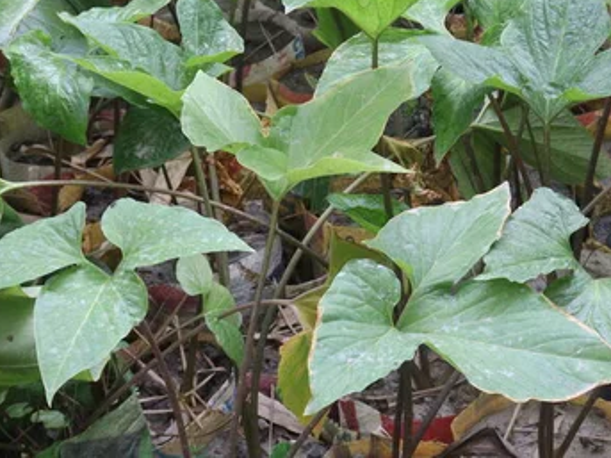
[INFO] camera depth of the green leaf seen at <467, 339>: 4.4 ft
[INFO] camera depth of the spot at <529, 248>: 4.6 ft
[INFO] camera depth of the plant stem seen at <170, 193>: 5.3 ft
[INFO] camera depth of the spot at <332, 145>: 4.6 ft
[INFO] camera depth of the spot at <455, 307>: 4.5 ft
